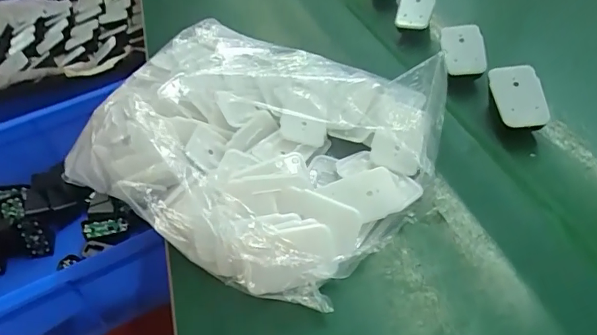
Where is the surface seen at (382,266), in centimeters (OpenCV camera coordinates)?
(6.3, 7.5, 33.8)

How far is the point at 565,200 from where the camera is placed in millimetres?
371

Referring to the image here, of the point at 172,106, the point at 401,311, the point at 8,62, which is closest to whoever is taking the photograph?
the point at 401,311

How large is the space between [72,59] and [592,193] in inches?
35.93

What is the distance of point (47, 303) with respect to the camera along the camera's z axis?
0.510 m

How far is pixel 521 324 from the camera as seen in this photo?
293 millimetres

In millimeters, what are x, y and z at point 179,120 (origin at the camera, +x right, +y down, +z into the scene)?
(-108, -43, 404)

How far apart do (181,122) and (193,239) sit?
0.376ft

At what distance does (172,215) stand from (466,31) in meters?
0.341

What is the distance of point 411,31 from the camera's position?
0.544m

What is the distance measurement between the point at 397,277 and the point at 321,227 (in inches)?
2.68

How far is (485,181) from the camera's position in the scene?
40.1cm

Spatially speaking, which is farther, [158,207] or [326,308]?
[158,207]

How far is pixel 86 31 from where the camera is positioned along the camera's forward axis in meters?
0.934

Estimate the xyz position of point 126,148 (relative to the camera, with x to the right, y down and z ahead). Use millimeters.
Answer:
(-157, -17, 408)

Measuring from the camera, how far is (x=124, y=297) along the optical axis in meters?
0.575

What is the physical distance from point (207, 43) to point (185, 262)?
24.5 cm

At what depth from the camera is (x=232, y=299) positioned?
334mm

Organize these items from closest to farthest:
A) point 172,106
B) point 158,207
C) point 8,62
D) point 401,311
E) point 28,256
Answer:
point 401,311, point 158,207, point 172,106, point 28,256, point 8,62

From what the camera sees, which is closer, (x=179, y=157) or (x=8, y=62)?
(x=179, y=157)

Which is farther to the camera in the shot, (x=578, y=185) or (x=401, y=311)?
(x=578, y=185)

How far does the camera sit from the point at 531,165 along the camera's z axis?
0.393 m

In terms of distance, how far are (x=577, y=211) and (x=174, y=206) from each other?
1.092ft
